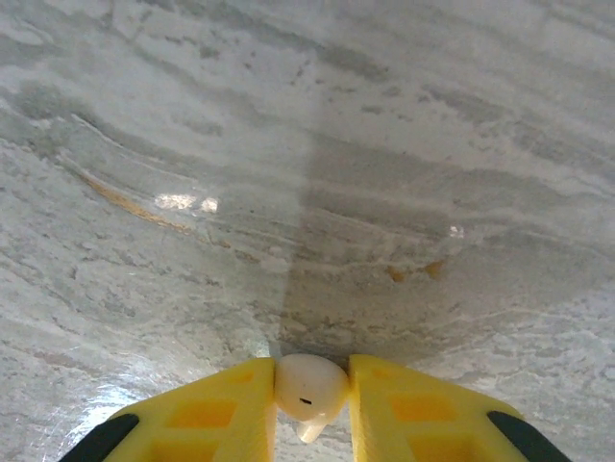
* **the earbud physical width:** 2 centimetres
* **the earbud distance from viewpoint:** 8 centimetres
